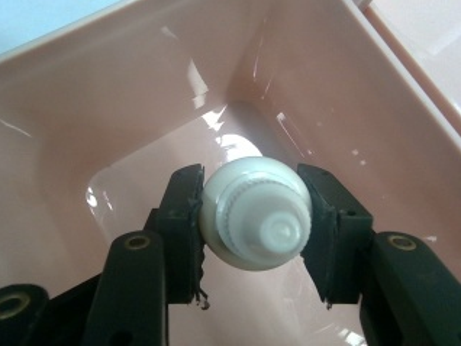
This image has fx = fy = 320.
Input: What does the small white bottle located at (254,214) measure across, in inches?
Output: Roughly 1.1 in.
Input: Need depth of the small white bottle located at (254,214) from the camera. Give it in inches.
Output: Roughly 3.0 in.
